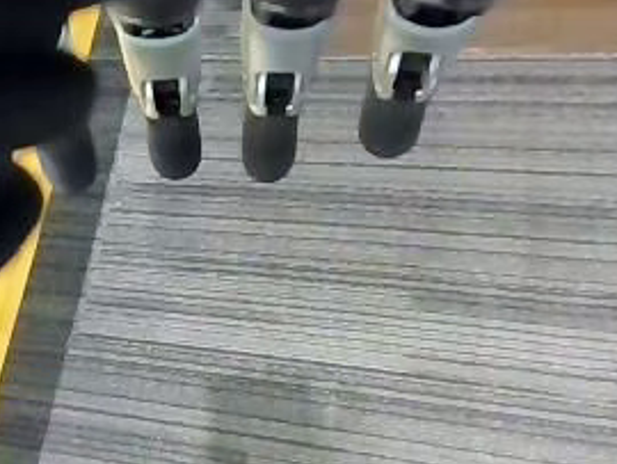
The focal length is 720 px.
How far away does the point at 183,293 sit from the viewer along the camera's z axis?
25.53 inches

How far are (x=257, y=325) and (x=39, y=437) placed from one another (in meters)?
0.218

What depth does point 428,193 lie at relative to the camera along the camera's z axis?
66.6 centimetres

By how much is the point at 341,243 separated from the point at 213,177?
13.5cm

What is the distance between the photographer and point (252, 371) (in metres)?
0.626

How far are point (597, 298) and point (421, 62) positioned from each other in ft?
1.620

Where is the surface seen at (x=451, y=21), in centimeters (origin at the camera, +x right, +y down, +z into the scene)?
(3.3, -5.0, 18.0)

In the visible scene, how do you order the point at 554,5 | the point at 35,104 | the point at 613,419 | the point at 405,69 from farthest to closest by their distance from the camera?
the point at 554,5 → the point at 613,419 → the point at 405,69 → the point at 35,104

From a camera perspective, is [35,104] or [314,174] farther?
[314,174]

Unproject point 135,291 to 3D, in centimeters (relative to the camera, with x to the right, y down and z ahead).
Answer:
(-15.9, 5.5, 65.1)

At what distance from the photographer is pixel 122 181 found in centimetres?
68.3

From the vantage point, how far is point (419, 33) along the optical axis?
0.183m

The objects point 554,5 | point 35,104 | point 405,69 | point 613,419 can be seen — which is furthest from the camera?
point 554,5

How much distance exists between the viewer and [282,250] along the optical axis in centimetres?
65.6

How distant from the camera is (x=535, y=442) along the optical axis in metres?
0.602

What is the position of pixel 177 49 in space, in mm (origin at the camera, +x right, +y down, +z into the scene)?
(-33, -46, 176)

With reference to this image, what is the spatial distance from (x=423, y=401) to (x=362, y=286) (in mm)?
104

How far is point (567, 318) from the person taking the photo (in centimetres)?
63.2

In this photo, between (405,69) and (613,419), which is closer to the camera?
(405,69)

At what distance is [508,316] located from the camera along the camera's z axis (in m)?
0.632

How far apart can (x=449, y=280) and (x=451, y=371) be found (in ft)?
0.248

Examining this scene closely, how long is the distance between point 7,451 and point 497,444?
40.9cm

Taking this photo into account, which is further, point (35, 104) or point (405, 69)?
point (405, 69)
